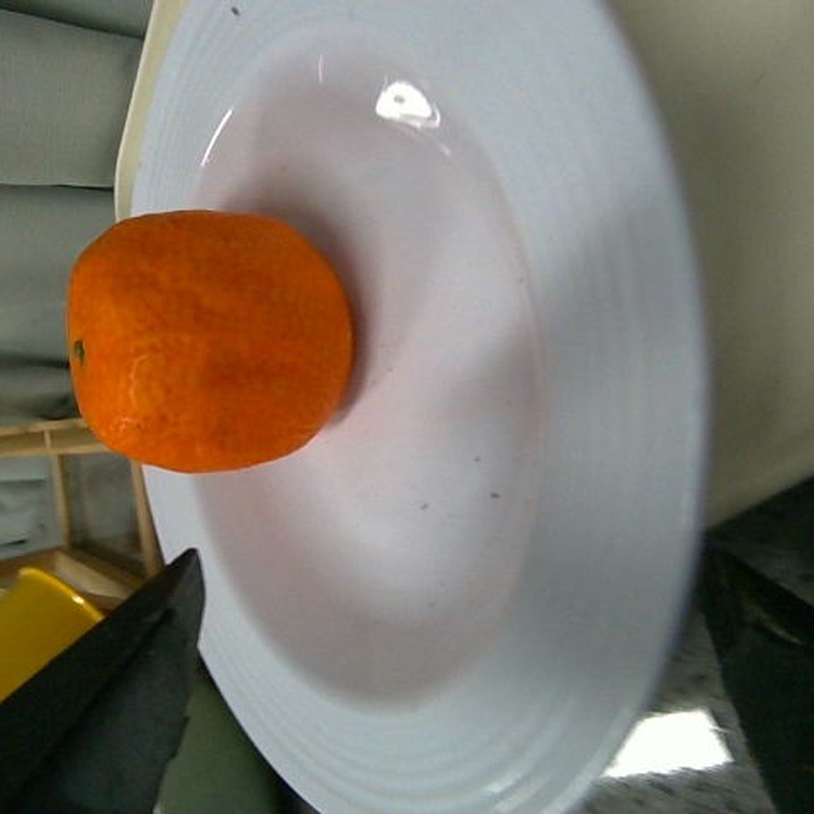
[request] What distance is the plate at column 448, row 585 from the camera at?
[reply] That's 16 centimetres.
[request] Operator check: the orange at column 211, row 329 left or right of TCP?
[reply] I'm going with left.
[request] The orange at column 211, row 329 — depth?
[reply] The depth is 15 centimetres.
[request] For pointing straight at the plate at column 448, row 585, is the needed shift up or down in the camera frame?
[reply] Down in the wrist-cam view.
